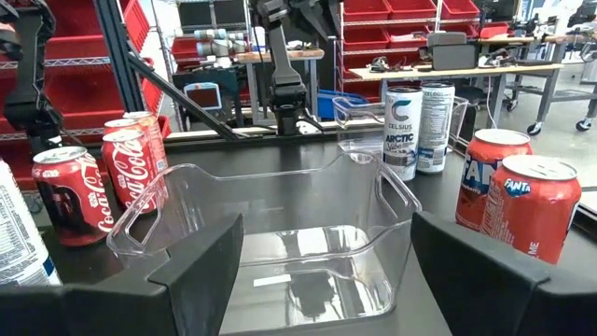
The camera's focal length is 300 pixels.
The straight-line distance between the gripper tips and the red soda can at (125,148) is 41.0 cm.
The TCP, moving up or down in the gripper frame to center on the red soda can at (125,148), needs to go 6.6 cm down.
